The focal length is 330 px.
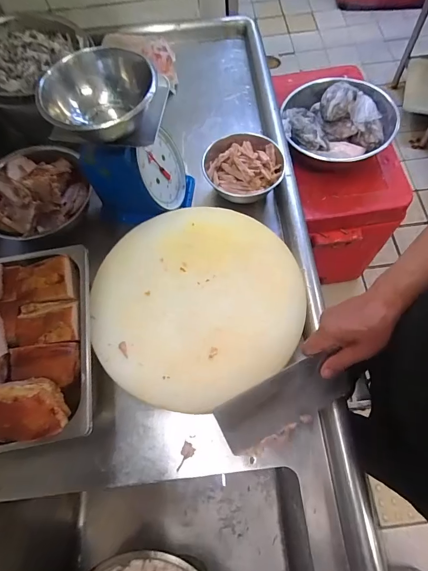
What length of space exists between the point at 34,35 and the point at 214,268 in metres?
0.664

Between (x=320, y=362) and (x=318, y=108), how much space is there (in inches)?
36.78

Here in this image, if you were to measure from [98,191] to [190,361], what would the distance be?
0.404 metres

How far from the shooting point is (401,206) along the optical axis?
100.9 cm

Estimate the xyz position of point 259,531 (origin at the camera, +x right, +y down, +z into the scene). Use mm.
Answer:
(114, 601, 774)

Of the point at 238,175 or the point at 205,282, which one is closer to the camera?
the point at 205,282

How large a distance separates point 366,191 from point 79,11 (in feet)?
3.173

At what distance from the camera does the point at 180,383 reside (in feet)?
1.626

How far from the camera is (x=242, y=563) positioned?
0.758 meters

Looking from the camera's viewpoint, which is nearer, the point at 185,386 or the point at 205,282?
the point at 185,386

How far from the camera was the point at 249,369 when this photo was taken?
496 millimetres

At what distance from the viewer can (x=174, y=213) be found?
2.062ft

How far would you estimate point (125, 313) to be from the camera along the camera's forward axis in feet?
1.833

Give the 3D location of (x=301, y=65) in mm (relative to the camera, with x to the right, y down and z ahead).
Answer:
(622, -1530, 2311)

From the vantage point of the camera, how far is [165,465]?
529 millimetres

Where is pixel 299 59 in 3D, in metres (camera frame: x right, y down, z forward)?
(0.606, -1.566, 2.307)

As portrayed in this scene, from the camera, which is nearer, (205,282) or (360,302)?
(360,302)

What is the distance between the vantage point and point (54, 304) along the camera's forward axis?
55.5cm

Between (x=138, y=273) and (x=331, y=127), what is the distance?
81.1cm

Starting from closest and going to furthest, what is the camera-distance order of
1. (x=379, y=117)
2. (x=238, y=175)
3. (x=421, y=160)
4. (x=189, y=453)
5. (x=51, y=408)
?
(x=51, y=408) < (x=189, y=453) < (x=238, y=175) < (x=379, y=117) < (x=421, y=160)

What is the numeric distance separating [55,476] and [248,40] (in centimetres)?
114.7

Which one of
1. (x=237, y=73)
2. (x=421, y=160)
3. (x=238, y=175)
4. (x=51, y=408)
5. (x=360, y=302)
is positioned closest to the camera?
(x=360, y=302)

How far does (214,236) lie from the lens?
606 millimetres
